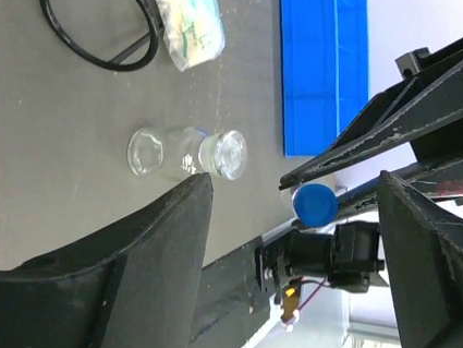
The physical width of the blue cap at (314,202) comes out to 1.7 centimetres.
